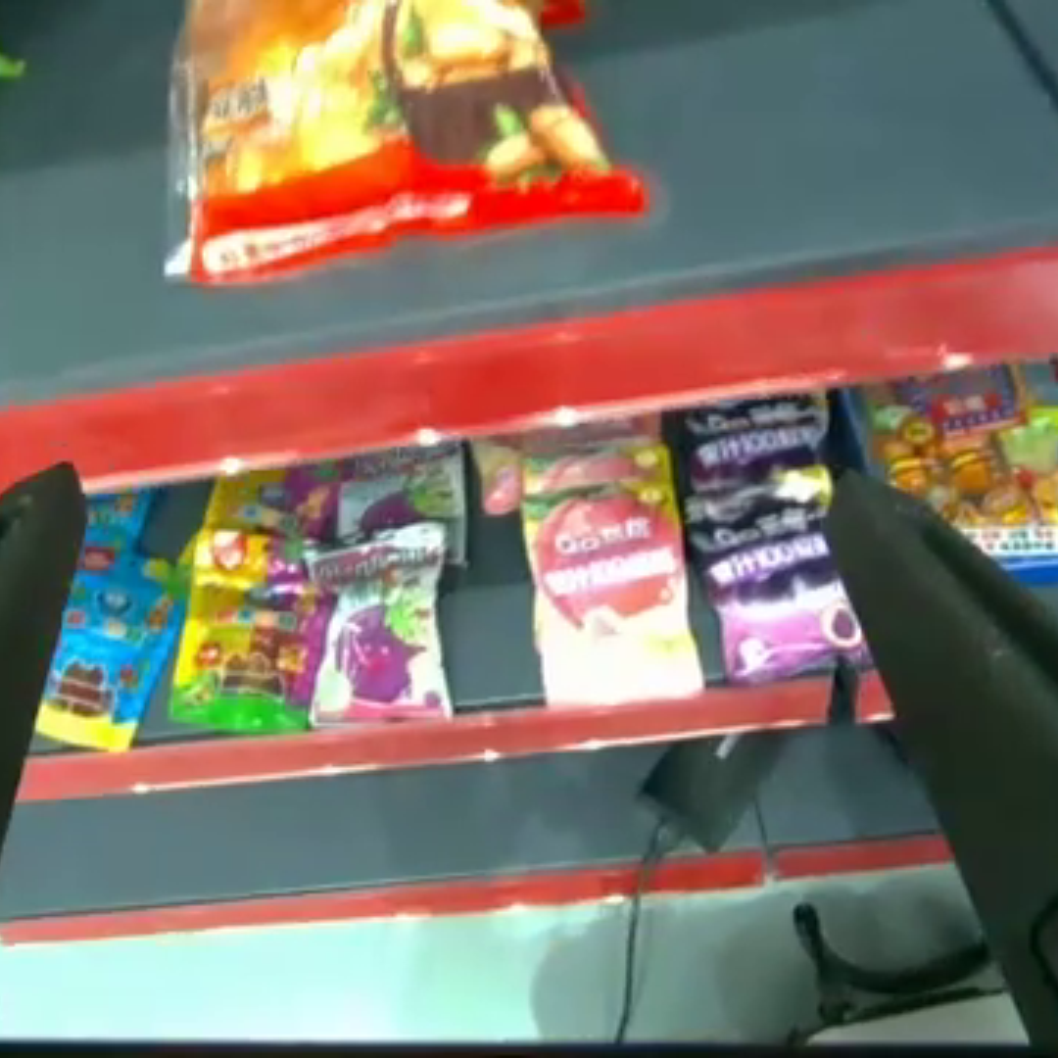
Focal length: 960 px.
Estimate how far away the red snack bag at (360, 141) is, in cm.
36.7
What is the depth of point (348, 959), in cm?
106.7
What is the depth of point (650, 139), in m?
0.378
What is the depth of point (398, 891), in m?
1.034
